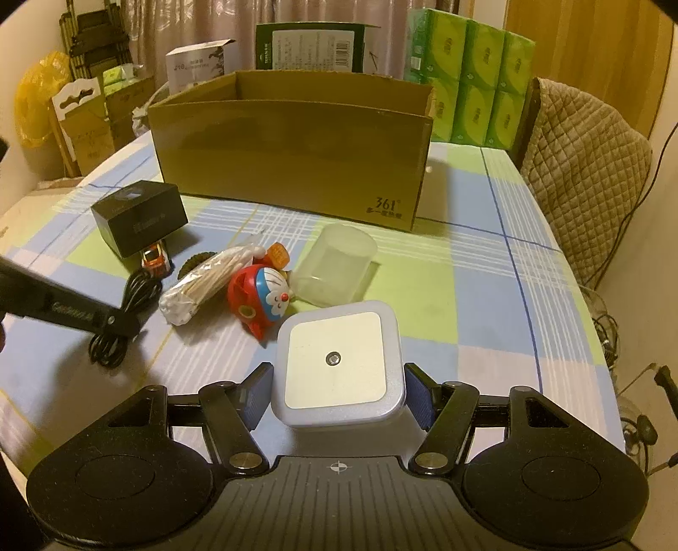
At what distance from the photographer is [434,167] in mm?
448

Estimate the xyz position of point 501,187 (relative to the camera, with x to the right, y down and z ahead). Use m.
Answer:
(0.252, -0.164, 0.427)

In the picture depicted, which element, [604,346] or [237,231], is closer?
[237,231]

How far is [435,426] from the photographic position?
7.1cm

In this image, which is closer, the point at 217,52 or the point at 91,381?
the point at 91,381

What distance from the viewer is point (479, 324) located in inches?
9.68

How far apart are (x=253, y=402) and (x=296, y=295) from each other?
15.7cm

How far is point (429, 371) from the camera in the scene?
0.706 feet

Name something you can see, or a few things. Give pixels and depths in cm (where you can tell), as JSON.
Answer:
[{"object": "open cardboard box", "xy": [293, 157], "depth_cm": 29.6}, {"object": "clear cup", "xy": [335, 265]}, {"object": "white square night light", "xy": [337, 360], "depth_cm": 13.0}, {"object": "quilted chair", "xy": [585, 170], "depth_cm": 54.9}, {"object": "red Doraemon toy", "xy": [259, 297], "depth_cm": 20.6}]

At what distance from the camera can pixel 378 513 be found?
0.04 m

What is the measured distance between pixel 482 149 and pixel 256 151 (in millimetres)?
465

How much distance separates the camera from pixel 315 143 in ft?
0.91

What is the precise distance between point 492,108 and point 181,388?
0.65 meters

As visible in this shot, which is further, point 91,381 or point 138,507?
point 91,381

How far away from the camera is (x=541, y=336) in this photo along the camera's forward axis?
23.7 centimetres

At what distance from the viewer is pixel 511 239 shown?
0.34 metres

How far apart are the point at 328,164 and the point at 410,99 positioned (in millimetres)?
215

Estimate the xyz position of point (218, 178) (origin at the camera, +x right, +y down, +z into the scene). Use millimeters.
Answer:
(-141, -136, 339)
